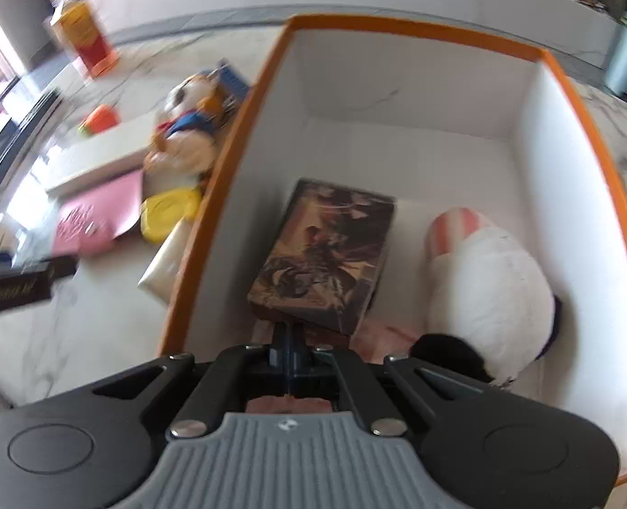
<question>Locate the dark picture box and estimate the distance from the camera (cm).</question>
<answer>column 327, row 256, 18.2 centimetres</answer>
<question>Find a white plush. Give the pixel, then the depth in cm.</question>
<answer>column 487, row 289, 15.7 centimetres</answer>
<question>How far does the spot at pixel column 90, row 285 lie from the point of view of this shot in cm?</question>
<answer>25.1 centimetres</answer>
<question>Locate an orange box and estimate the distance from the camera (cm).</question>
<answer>column 413, row 27, 21.0 centimetres</answer>
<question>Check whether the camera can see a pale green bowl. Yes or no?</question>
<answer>no</answer>
